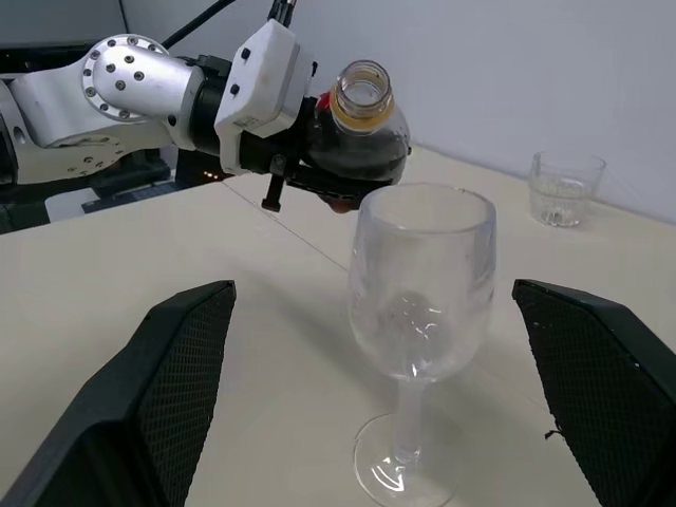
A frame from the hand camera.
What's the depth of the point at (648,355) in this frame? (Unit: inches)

Maybe 2.5 inches.

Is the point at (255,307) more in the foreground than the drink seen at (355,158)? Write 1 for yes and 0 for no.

0

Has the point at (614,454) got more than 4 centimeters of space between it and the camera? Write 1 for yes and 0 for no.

1

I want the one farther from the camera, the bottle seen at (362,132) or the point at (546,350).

I'd go with the bottle seen at (362,132).

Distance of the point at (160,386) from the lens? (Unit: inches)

The depth is 2.5 inches.

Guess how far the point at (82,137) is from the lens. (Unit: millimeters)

Estimated at 254 millimeters.

